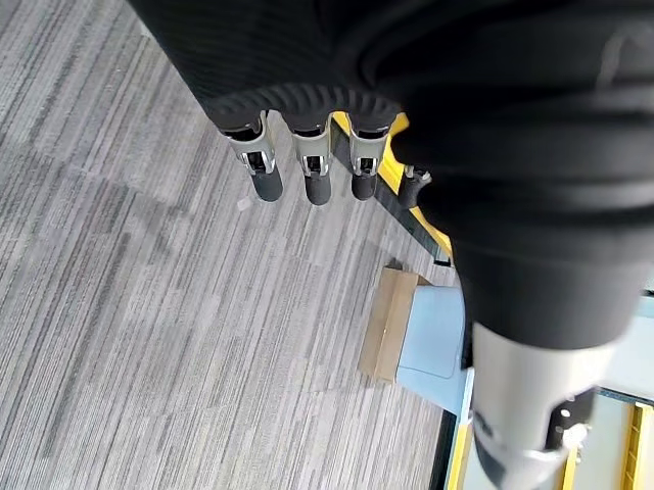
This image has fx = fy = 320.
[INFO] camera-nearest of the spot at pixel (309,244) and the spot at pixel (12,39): spot at pixel (12,39)
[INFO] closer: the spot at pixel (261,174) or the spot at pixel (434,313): spot at pixel (261,174)
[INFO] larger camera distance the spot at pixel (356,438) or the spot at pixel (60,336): spot at pixel (356,438)
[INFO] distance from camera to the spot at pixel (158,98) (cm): 49.3
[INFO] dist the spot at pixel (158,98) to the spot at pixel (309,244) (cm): 42.3
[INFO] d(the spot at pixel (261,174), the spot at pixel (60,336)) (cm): 46.3
